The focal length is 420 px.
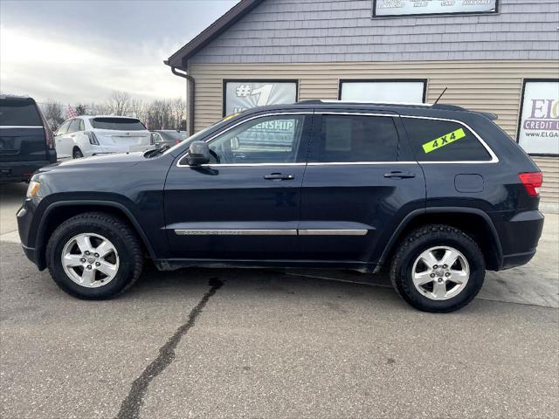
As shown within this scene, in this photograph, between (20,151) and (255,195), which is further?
(20,151)

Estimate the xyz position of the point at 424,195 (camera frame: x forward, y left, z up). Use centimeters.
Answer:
(343, -119, 12)

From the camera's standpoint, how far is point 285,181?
3.48 metres

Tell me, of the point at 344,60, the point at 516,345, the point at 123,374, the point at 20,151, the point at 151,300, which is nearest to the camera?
the point at 123,374

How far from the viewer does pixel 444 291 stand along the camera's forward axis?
11.7 ft

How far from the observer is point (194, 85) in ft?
31.7

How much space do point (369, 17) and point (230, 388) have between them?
817 centimetres

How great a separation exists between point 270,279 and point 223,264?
82 centimetres

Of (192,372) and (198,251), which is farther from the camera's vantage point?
(198,251)

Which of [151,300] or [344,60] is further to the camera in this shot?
[344,60]

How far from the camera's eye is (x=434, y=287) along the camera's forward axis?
3561 millimetres

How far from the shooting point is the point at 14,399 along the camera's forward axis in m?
2.35

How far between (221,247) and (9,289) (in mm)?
2112

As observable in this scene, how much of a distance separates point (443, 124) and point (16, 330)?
3755 mm

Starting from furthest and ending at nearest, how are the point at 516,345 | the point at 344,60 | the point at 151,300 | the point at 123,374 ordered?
the point at 344,60 > the point at 151,300 > the point at 516,345 > the point at 123,374

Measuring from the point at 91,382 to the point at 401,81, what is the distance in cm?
808

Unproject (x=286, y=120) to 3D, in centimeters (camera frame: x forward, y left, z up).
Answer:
(361, -6, 76)

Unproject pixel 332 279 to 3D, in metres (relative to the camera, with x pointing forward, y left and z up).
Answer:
(4.40, -0.55, -0.73)

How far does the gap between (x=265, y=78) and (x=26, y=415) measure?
821 centimetres

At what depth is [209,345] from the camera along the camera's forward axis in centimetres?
298

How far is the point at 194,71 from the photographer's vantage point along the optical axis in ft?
31.5

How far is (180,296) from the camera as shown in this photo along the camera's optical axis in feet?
12.6

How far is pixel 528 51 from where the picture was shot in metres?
8.11
